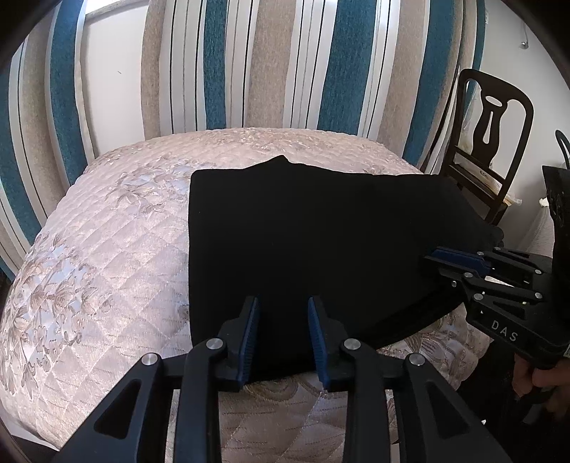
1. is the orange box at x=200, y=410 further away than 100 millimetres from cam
Orange box not found
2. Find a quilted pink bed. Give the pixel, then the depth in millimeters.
x=107, y=249, 150 millimetres
